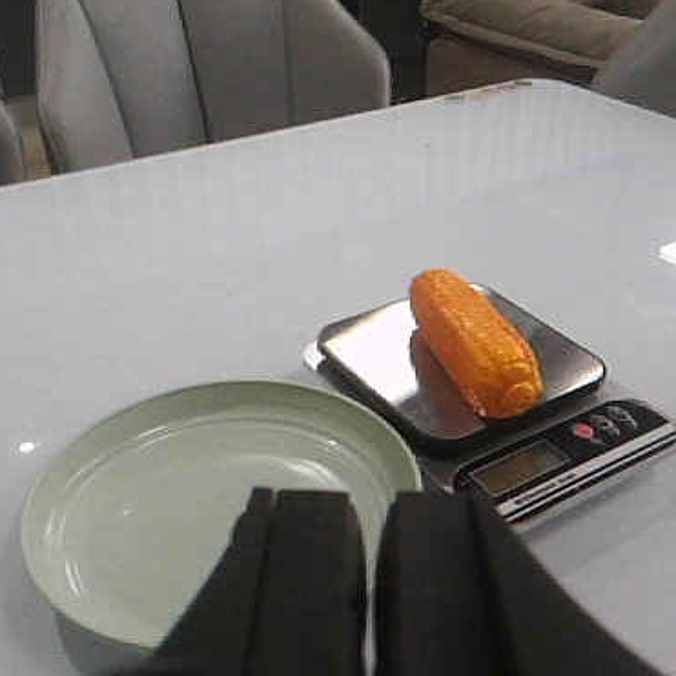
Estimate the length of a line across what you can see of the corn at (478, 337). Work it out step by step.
Actual span ≈ 4.4 cm
Edges: (442, 363), (506, 318)
Apparent span = √((506 − 442)² + (363 − 318)²) = 78 px
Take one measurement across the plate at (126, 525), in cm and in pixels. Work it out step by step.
Actual span ≈ 19.5 cm
Edges: (28, 569), (392, 431)
Apparent span = √((392 − 28)² + (569 − 431)²) = 389 px
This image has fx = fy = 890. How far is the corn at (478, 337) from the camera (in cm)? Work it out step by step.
Distance = focal length × actual span / apparent span = 890 × 4.4 / 78 = 50.2 cm
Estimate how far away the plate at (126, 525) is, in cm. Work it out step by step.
Distance = focal length × actual span / apparent span = 890 × 19.5 / 389 = 44.6 cm
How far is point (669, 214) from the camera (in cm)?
81.7
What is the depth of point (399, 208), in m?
0.827
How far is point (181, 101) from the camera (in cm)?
124.0
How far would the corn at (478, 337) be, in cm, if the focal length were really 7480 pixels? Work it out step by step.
Distance = focal length × actual span / apparent span = 7480 × 4.4 / 78 = 421.9 cm
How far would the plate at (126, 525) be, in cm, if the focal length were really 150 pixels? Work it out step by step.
Distance = focal length × actual span / apparent span = 150 × 19.5 / 389 = 7.5 cm
